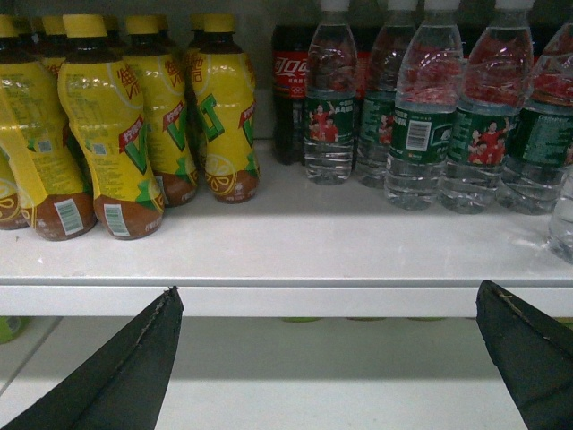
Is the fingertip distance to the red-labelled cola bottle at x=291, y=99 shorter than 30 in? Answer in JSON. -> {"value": true}
